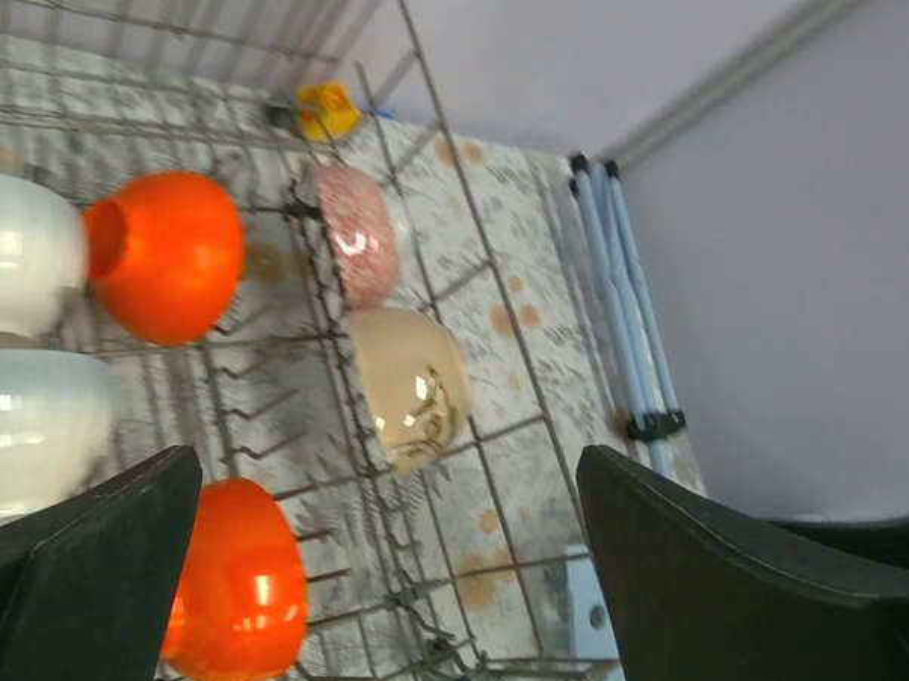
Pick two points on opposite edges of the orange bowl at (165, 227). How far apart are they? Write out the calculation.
Real size ≈ 10.3 cm
Edges: (161, 173), (170, 345)
Size in the image = √((170 − 161)² + (345 − 173)²) = 172 px
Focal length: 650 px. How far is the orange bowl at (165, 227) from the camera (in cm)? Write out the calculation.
Depth = focal length × real size ÷ size in the image = 650 × 10.3 ÷ 172 = 38.9 cm
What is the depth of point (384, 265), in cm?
44.5
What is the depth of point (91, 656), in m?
0.10
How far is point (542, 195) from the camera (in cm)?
78.7
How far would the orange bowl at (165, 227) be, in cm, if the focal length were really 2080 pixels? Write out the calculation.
Depth = focal length × real size ÷ size in the image = 2080 × 10.3 ÷ 172 = 124.6 cm
